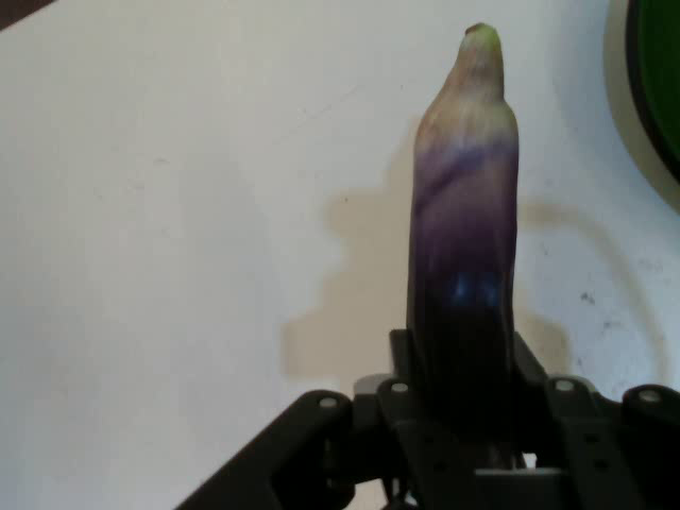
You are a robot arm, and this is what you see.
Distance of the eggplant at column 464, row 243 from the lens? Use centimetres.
Looks like 15.4 centimeters.
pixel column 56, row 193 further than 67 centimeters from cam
no
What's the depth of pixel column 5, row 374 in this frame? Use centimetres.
Roughly 39.9 centimeters from the viewpoint.
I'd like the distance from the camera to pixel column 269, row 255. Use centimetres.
It's about 36.0 centimeters away.
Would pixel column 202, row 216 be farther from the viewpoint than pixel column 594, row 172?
yes
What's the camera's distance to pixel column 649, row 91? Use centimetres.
28.5 centimeters, roughly.
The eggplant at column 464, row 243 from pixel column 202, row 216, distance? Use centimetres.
Around 24.7 centimeters.
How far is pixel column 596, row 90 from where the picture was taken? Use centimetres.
Roughly 32.2 centimeters.
